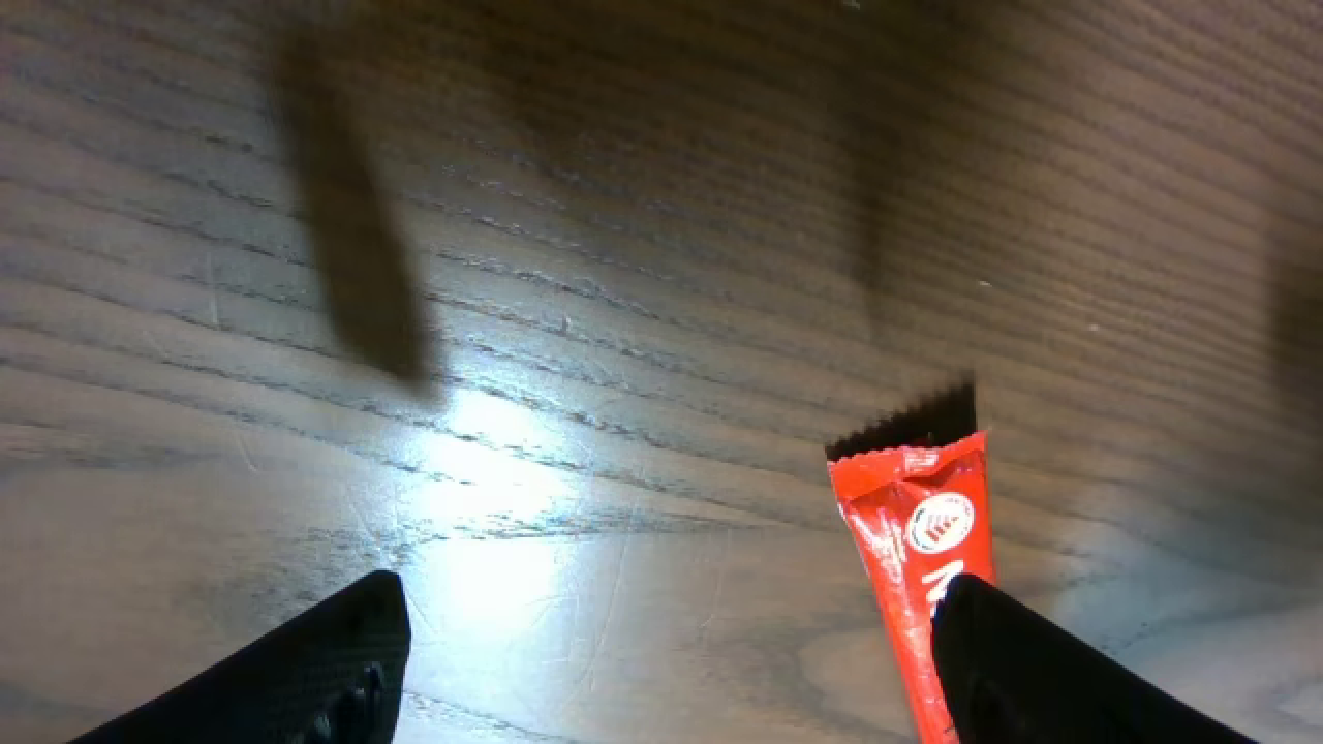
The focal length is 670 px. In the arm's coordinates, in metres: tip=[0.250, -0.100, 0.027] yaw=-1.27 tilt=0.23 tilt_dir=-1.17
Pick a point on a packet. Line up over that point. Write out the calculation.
Packet: at (902, 466)
Going straight down, the gripper lands at: (615, 461)
Offset right in the picture ≈ 0.059 m
Offset up in the picture ≈ -0.005 m
Picture right, in the arm's axes = (cos(yaw), sin(yaw)) = (cos(-1.27), sin(-1.27)) = (0.296, -0.955)
Picture up, in the arm's axes = (-sin(yaw), cos(yaw)) = (0.955, 0.296)
Move = offset right × picture right + offset up × picture up = 0.059 × (0.296, -0.955) + (-0.005) × (0.955, 0.296) = (0.013, -0.058) m
Target = tip + move = (0.250, -0.100) + (0.013, -0.058) = (0.263, -0.158) m
Length of the move = √(0.013² + (-0.058)²) = 0.059 m
Lined up already (within 0.02 m)? 0.059 ≥ 0.02, so no
